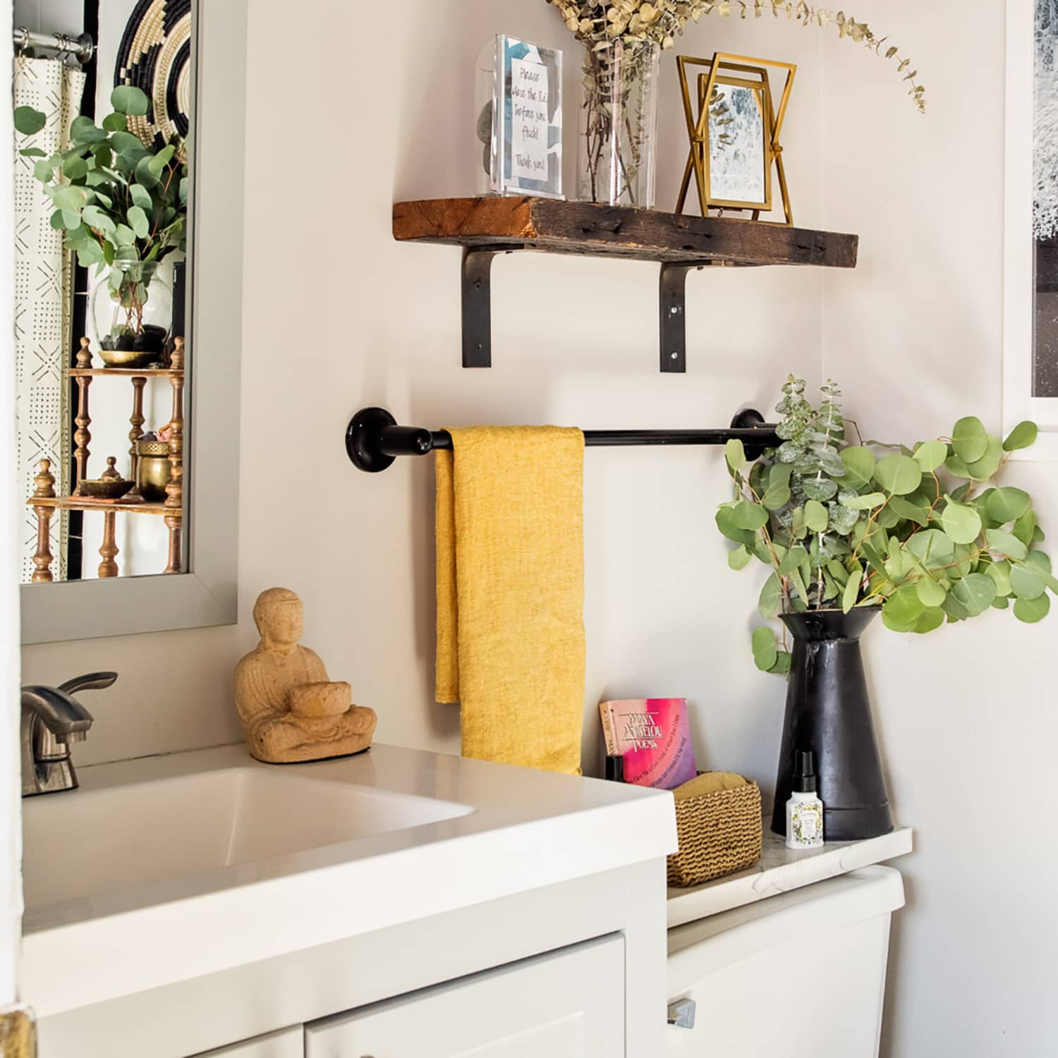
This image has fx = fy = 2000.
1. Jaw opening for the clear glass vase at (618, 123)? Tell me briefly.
Probably around 0.09m.
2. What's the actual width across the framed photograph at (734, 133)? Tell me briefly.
Best guess: 0.12m.
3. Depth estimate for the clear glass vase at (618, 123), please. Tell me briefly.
Estimated at 2.39m.
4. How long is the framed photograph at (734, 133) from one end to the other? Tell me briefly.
Estimated 0.19m.
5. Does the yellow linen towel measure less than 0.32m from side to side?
Yes.
